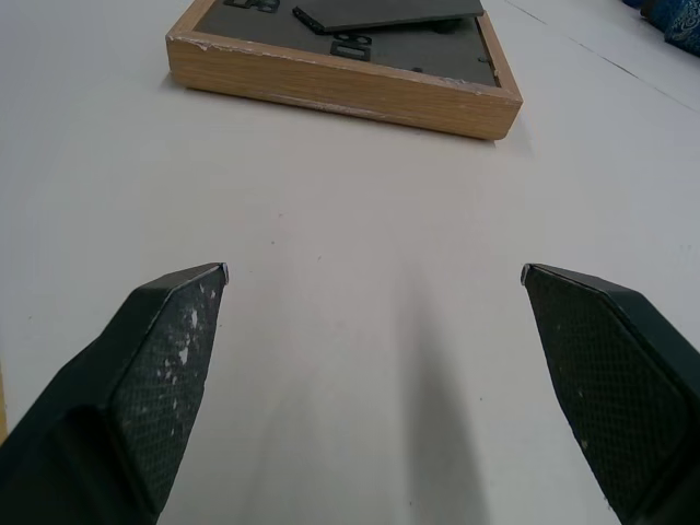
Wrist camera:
depth at the spot at pixel (26, 371): 11.0 centimeters
the spot at pixel (323, 315)-the spot at pixel (474, 469) closer to camera: the spot at pixel (474, 469)
more remote of the spot at pixel (395, 205) and the spot at pixel (599, 316): the spot at pixel (395, 205)
the spot at pixel (282, 427)–the spot at pixel (323, 315) distance: 3.6 centimeters
the spot at pixel (282, 427) depth (from camera): 11.4 centimeters
depth to the spot at pixel (371, 194): 17.6 centimeters
the spot at pixel (371, 194) distance from the spot at pixel (474, 469): 10.6 centimeters
the spot at pixel (26, 371)–the spot at pixel (599, 316) distance: 13.2 centimeters
